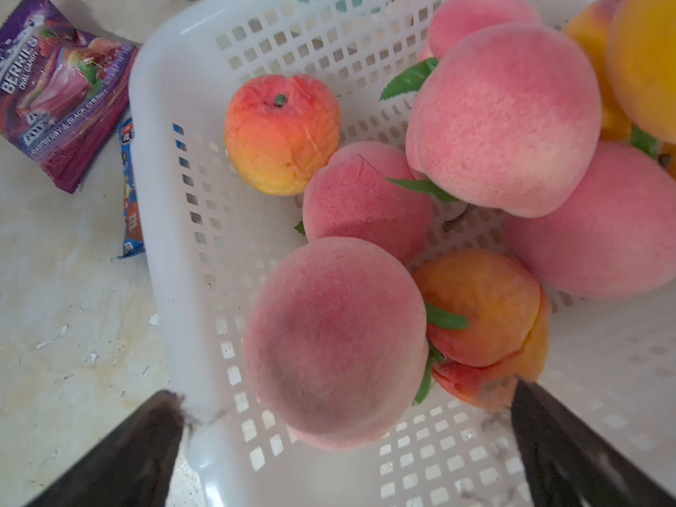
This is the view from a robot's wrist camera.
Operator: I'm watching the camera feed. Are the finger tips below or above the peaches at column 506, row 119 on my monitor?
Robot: below
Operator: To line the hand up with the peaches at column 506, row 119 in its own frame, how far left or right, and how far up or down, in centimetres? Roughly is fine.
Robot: 6 centimetres to the right, 6 centimetres up
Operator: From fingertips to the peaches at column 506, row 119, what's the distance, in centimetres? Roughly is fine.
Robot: 11 centimetres
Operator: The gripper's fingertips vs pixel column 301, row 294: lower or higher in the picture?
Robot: lower
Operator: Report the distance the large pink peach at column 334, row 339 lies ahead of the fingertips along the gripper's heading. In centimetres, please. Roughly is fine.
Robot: 3 centimetres
